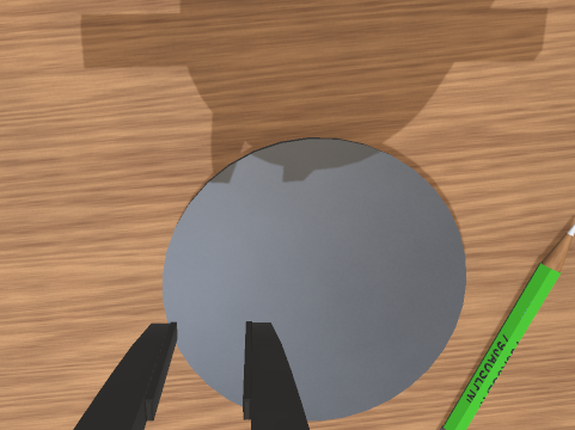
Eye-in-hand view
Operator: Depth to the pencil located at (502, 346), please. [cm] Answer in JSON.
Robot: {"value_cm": 17.2}
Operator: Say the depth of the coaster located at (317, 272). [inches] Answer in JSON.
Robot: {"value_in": 6.4}
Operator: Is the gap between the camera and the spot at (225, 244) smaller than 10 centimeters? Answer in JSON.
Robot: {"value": false}
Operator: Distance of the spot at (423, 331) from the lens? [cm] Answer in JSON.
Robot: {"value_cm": 17.1}
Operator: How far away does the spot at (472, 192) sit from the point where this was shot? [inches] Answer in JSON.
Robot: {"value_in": 6.4}
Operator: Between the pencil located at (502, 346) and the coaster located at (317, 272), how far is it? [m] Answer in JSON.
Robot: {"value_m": 0.069}
